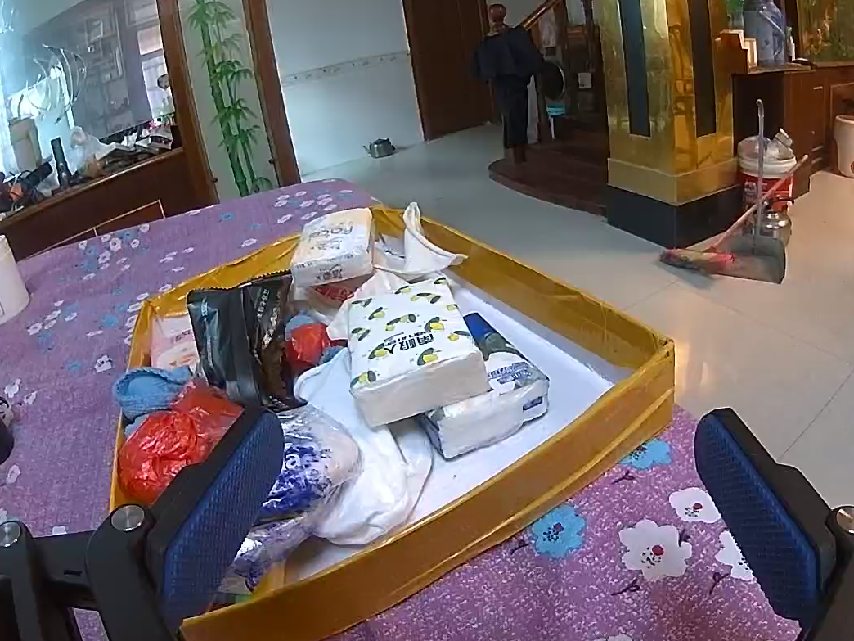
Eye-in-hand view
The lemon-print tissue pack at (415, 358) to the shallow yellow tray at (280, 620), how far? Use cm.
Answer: Roughly 11 cm in a straight line.
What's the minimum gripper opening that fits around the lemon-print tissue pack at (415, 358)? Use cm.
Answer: About 5 cm across.
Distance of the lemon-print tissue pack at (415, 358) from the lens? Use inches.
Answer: Close to 8 in.
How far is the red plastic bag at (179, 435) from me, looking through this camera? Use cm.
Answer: The red plastic bag at (179, 435) sits about 17 cm away.
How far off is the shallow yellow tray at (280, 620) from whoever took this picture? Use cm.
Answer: About 12 cm.
